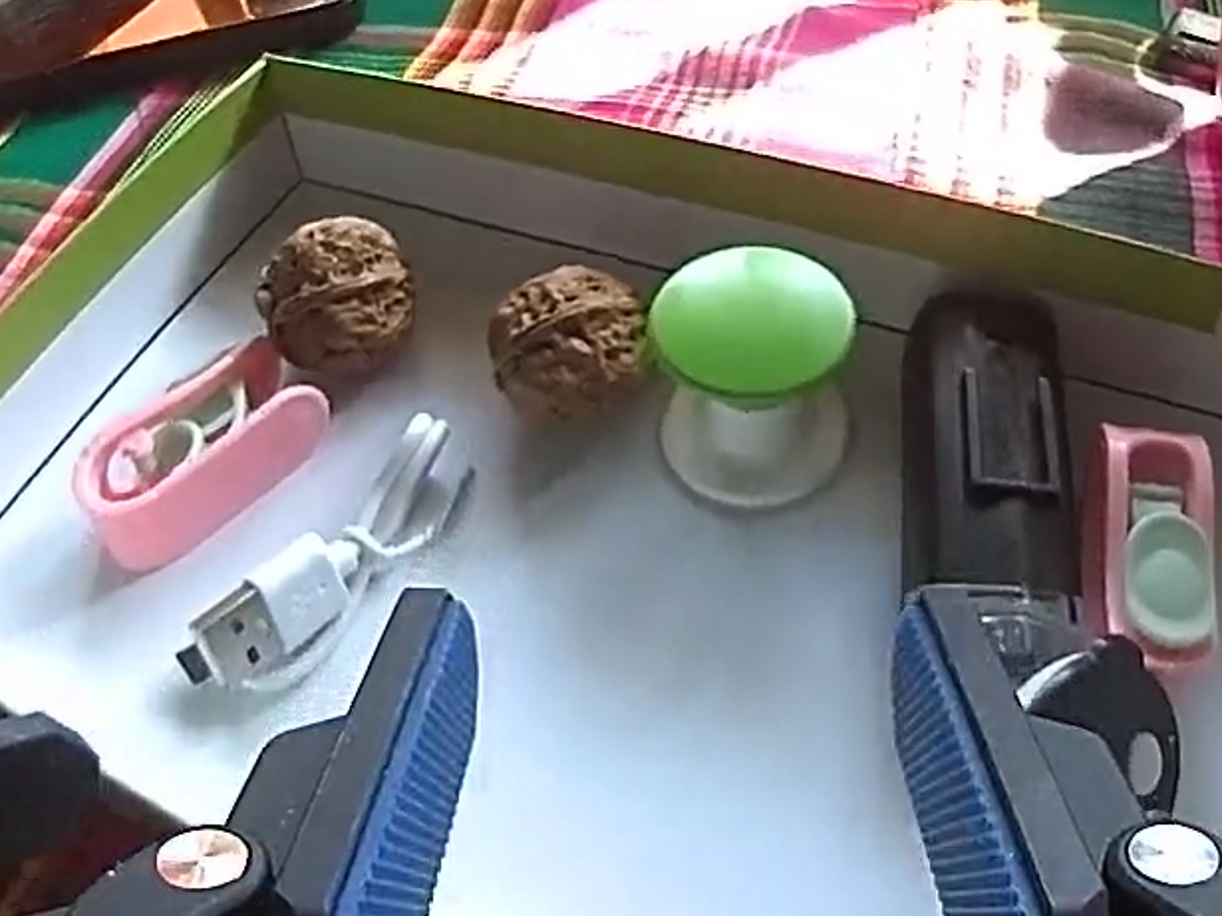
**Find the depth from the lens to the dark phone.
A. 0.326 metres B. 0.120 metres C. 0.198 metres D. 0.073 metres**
A

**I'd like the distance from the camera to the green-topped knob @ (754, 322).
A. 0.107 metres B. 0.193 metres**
B

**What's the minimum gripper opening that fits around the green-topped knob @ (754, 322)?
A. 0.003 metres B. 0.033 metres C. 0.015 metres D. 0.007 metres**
B

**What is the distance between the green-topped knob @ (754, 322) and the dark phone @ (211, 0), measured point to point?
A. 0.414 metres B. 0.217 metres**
B

